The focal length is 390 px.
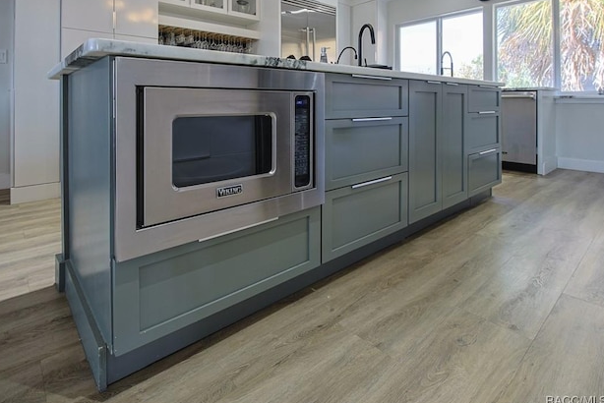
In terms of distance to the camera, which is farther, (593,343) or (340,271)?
(340,271)

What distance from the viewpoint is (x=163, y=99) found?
101cm

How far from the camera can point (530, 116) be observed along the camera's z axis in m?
4.52

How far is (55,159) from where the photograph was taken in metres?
3.65

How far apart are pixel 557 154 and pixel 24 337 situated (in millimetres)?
5612

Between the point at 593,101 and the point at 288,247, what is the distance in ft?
15.8

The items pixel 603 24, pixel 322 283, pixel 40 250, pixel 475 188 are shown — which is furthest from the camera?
pixel 603 24

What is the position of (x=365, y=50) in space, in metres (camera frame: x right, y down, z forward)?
(0.99, -2.35, 6.14)

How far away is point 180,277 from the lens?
3.72ft

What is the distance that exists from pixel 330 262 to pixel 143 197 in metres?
0.98

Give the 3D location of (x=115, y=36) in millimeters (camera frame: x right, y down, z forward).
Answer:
(-1741, -1539, 3698)

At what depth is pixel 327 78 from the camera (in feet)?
5.16

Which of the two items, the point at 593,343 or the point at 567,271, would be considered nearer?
the point at 593,343

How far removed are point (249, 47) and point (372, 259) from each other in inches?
141

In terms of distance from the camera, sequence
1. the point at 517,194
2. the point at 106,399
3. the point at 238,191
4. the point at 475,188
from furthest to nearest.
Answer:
the point at 517,194
the point at 475,188
the point at 238,191
the point at 106,399

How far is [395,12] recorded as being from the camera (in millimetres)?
6398

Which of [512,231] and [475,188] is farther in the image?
[475,188]

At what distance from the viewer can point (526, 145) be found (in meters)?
4.63

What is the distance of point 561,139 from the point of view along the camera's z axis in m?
4.94

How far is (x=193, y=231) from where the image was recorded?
43.9 inches

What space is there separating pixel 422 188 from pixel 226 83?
151 centimetres

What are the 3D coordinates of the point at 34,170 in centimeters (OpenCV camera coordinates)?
(-238, -28, 353)

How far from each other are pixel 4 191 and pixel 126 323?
3894 mm
